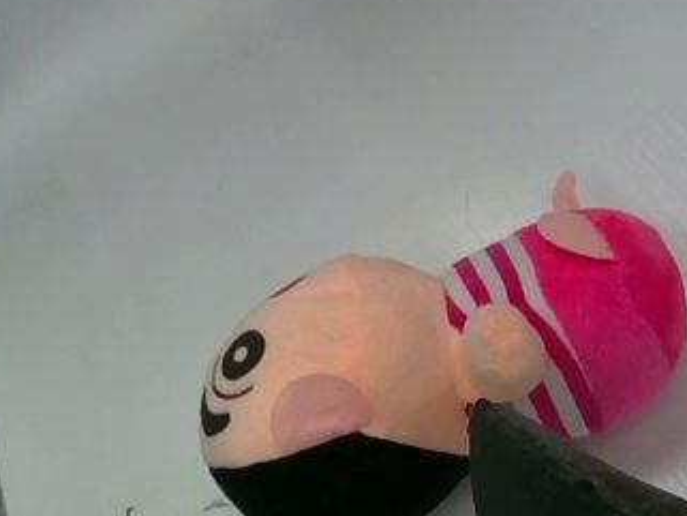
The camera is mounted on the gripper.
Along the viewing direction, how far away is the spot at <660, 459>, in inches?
Looks like 11.9 inches.
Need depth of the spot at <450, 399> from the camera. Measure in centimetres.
27.2 centimetres.
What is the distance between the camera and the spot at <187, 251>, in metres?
It's roughly 0.454 metres from the lens.
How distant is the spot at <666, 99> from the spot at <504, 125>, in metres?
Roughly 0.068 metres in a straight line.
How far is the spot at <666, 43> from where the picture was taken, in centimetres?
Close to 38.0 centimetres.
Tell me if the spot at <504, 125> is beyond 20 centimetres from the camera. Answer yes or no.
yes
